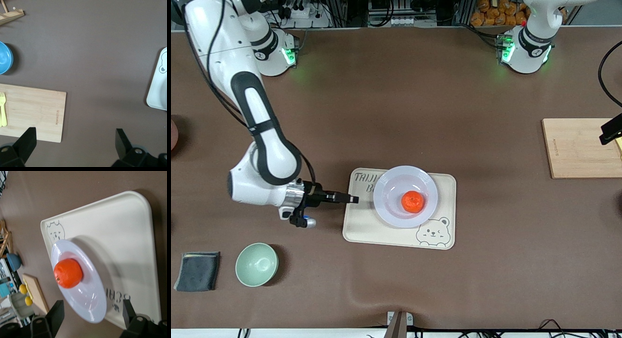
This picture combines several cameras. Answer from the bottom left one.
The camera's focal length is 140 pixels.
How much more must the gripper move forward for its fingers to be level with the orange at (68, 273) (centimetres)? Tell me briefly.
That'd be 16.0 cm.
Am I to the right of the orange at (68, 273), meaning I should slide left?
yep
